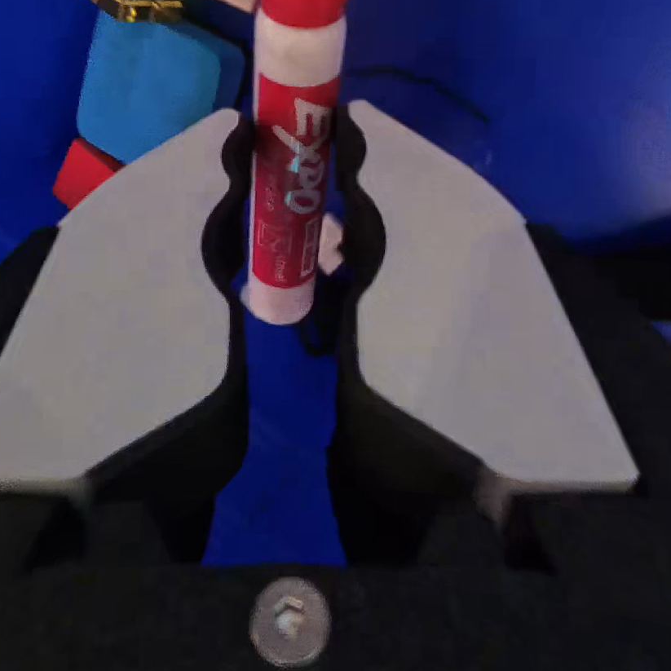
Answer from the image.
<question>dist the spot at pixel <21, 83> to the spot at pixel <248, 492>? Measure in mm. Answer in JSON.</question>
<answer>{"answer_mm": 145}</answer>
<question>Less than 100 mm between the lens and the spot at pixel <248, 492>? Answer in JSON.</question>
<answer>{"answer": false}</answer>
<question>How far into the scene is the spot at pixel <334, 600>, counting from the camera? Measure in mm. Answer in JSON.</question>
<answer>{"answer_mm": 57}</answer>
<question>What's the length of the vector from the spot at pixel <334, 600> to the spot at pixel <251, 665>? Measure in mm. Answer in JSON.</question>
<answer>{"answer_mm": 7}</answer>
